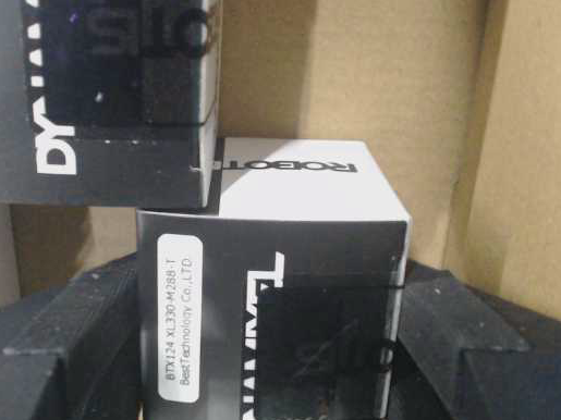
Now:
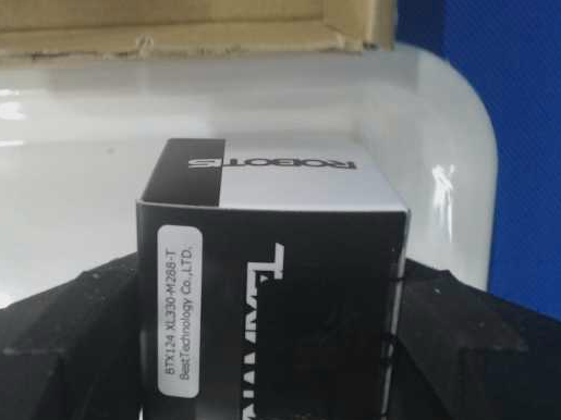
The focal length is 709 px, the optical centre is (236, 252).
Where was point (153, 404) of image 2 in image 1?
moved
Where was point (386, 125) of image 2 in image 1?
out of view
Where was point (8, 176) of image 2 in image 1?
out of view
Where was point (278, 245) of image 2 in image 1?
moved
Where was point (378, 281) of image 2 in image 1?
moved
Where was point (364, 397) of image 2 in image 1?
moved
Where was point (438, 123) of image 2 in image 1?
out of view
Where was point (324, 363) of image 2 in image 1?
moved
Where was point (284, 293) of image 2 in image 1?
moved
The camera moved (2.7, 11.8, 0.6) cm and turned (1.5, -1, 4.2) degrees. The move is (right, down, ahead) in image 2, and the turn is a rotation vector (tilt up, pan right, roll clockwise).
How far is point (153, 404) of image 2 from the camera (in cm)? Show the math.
In image 1: it moved, so can't triangulate
Depth by eye ≈ 13.3 cm
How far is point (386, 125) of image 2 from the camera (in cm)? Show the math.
In image 1: out of view, so can't triangulate
Depth by eye ≈ 19.3 cm
